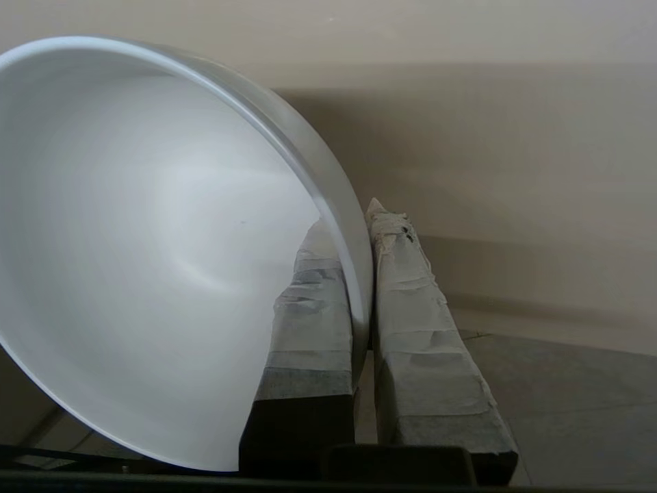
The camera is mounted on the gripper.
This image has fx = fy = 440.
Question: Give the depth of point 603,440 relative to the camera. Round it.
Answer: approximately 137 centimeters

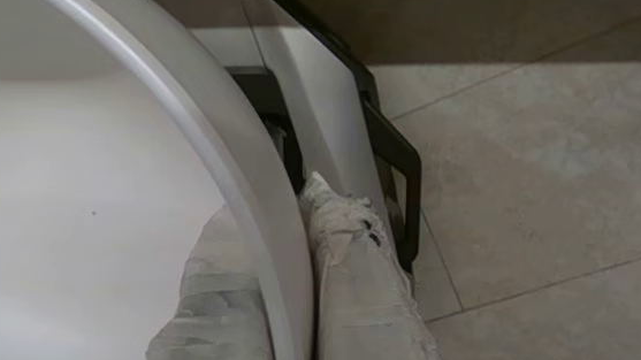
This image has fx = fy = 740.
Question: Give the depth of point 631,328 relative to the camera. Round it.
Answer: approximately 118 centimeters

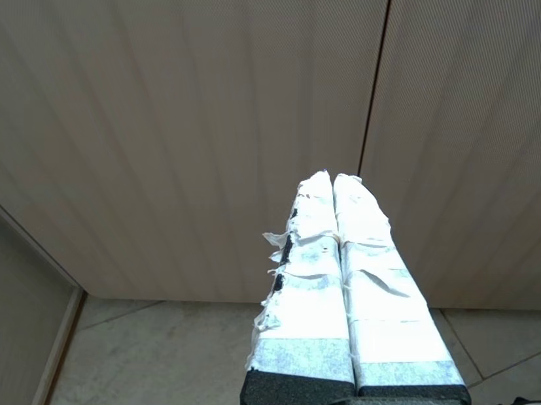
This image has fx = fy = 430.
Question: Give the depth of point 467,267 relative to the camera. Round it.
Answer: approximately 57 centimeters

